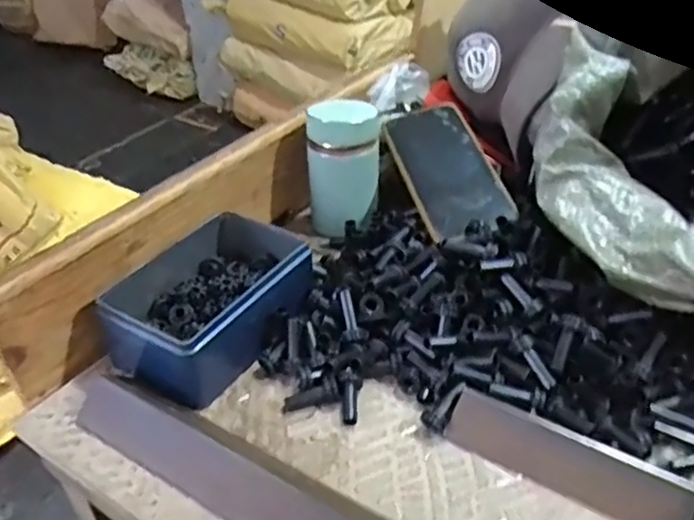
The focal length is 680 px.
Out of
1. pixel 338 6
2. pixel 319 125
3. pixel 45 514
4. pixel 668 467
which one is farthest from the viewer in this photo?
pixel 338 6

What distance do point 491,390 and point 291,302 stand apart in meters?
0.165

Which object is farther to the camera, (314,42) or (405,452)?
(314,42)

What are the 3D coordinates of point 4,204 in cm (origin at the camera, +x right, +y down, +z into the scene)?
(-73.9, -12.0, 146.0)

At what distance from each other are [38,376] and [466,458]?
307 millimetres

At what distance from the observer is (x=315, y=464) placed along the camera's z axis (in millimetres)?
432

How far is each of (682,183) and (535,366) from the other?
0.306 m

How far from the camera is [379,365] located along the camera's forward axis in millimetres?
483

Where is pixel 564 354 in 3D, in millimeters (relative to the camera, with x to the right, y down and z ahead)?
(145, 63, 451)

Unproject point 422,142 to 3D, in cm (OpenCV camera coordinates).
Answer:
(7.1, -11.1, 63.9)

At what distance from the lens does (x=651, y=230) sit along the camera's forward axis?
0.471 meters

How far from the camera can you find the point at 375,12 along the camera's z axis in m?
2.488

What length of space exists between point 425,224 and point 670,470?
10.58 inches

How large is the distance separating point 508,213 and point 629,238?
12.4cm

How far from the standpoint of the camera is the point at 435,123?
2.146 ft

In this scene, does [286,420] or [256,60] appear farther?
[256,60]

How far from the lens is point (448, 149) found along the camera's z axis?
2.063ft

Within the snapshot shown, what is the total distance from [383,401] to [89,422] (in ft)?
0.676

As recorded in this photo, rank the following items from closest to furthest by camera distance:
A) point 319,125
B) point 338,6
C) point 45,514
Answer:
point 319,125
point 45,514
point 338,6

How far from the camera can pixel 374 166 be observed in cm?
63.0

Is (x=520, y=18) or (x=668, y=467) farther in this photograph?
(x=520, y=18)

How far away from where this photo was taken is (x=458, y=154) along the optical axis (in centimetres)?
62.0

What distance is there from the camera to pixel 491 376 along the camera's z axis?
459 millimetres
